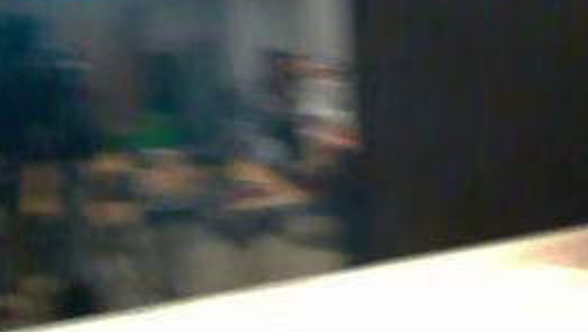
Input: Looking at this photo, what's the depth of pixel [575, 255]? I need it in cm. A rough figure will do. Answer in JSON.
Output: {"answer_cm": 59}
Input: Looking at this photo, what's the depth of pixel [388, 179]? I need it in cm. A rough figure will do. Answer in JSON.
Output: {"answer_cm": 55}
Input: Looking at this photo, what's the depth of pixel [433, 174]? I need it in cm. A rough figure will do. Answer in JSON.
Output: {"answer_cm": 56}
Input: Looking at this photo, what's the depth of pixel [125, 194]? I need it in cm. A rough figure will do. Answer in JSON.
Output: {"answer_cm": 49}
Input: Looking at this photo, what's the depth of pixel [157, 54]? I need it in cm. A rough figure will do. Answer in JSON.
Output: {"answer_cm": 48}
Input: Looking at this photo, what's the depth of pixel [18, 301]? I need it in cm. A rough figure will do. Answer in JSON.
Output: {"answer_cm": 48}
